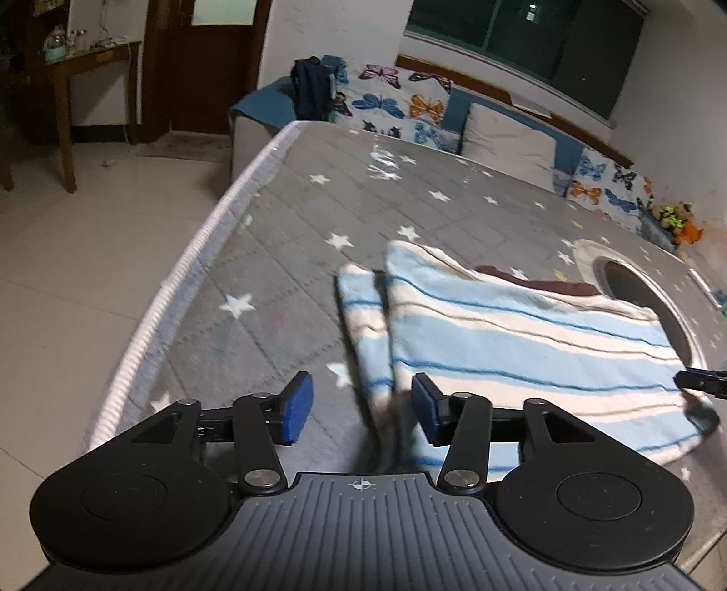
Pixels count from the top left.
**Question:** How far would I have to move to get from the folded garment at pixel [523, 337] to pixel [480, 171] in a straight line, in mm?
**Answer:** That's roughly 440 mm.

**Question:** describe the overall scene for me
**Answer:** A striped cloth lies folded on a grey surface printed with white stars, with the black gripper in the foreground. Behind it is a blue sofa with butterfly-print cushions and a plain pale one, under a dark window. A wooden table and a brown door are off to the left on a tiled floor.

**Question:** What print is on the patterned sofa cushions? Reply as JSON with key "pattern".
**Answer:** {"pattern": "butterflies"}

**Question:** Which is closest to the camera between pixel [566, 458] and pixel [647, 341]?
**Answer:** Pixel [566, 458] is closest.

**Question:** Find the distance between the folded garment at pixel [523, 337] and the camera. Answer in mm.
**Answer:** I'd say 231 mm.

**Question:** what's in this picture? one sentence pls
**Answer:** A robot gripper's view of a folded striped cloth on a star-patterned surface in a room with a sofa.

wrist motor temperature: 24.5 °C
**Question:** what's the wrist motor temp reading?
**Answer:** 24.5 °C

